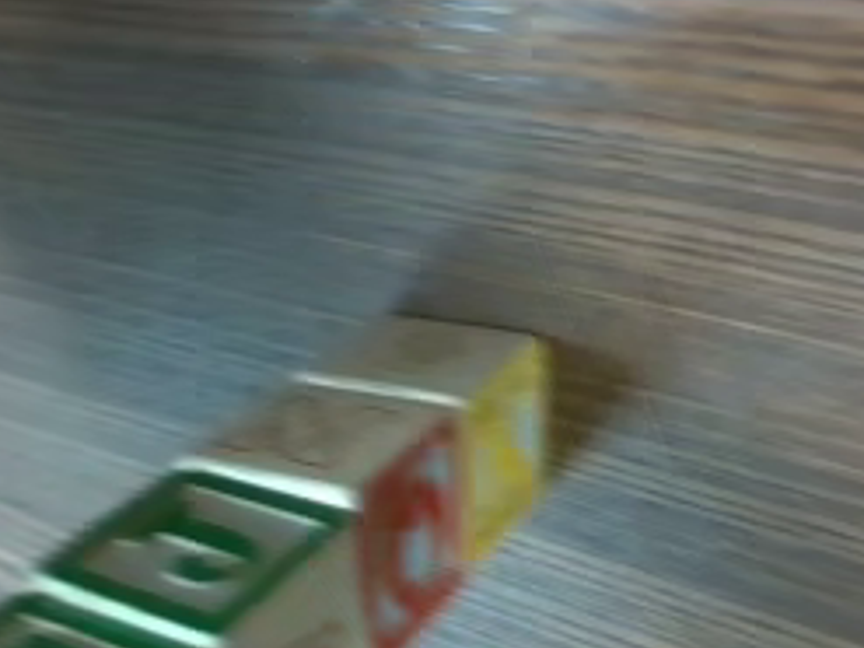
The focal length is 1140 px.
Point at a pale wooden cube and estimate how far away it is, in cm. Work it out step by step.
Position in the image: (466, 369)
Endpoints: (384, 319), (541, 489)
Apparent size = sqrt((541 - 384)**2 + (489 - 319)**2) = 231 px
Actual size ~ 3.9 cm
Distance from the camera = focal length * actual size / apparent size = 1140 * 3.9 / 231 = 19.2 cm
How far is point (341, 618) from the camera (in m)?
0.143
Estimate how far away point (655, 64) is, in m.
0.160
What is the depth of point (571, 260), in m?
0.179
